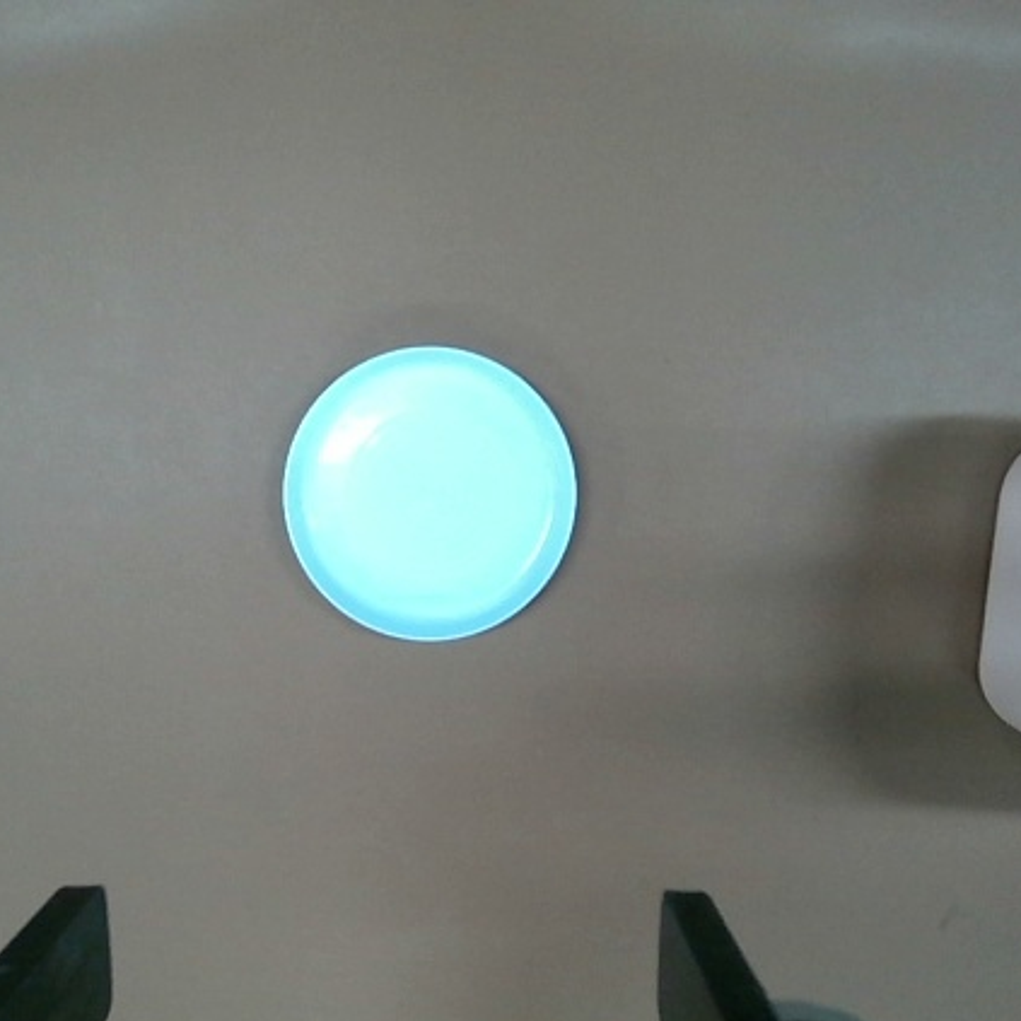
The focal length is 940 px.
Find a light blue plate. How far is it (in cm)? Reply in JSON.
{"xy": [430, 493], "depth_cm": 60.4}
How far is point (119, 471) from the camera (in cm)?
61.5
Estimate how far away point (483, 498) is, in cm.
60.3
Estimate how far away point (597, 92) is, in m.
0.580
